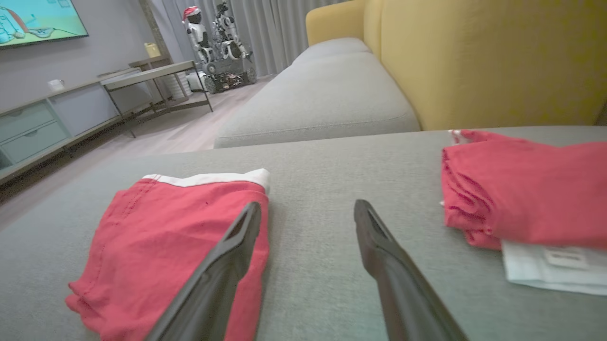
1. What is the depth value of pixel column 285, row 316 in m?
0.164
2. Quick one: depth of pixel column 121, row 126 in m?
2.529
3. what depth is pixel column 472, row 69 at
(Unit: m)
0.417
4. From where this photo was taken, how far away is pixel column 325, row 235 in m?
0.213
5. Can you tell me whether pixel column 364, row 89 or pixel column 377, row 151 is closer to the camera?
pixel column 377, row 151
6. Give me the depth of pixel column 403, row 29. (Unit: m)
0.756
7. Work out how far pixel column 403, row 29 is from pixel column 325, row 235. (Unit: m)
0.846
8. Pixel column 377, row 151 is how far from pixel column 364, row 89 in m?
0.429
